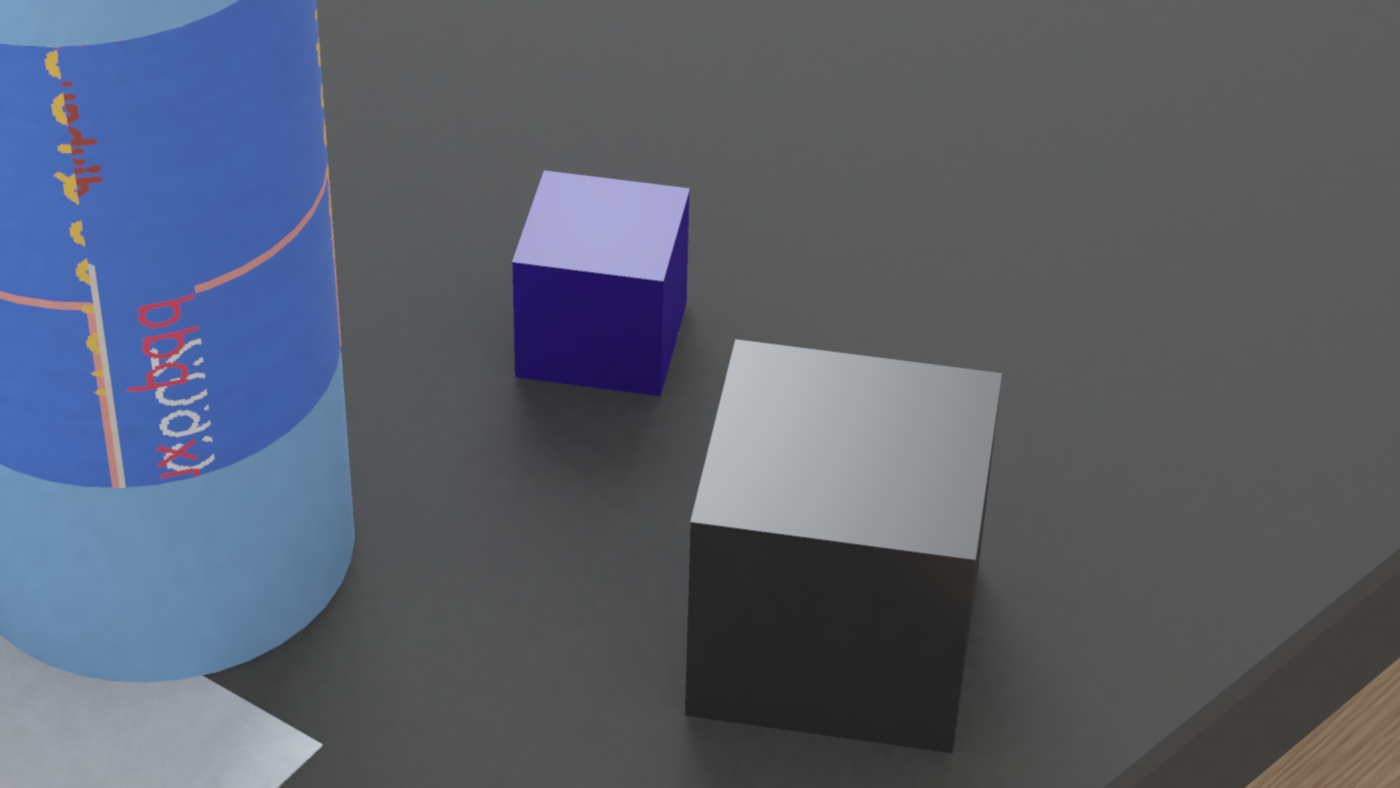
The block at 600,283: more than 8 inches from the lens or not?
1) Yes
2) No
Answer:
1) Yes
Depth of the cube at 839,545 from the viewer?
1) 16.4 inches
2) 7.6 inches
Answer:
1) 16.4 inches
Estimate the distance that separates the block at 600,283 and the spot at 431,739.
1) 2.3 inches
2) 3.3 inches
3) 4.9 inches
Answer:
2) 3.3 inches
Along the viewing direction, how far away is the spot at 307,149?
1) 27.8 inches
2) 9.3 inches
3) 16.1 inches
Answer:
3) 16.1 inches
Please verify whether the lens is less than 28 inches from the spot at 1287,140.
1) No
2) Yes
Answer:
2) Yes
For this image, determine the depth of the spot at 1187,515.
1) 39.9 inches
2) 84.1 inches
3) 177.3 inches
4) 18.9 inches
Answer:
4) 18.9 inches
